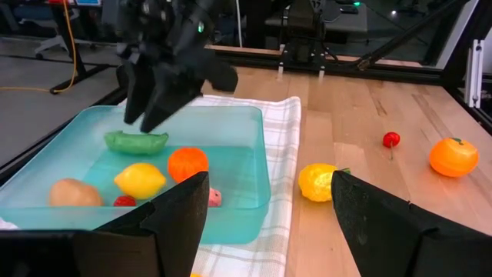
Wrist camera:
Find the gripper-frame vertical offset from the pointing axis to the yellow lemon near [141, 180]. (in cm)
8.4 down
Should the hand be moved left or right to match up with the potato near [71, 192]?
left
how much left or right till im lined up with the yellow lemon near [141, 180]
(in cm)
13.3 left
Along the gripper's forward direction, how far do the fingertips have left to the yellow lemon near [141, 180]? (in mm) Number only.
154
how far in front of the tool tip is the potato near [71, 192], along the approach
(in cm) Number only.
12.9
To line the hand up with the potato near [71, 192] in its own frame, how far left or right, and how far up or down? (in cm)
19.8 left, 8.5 down
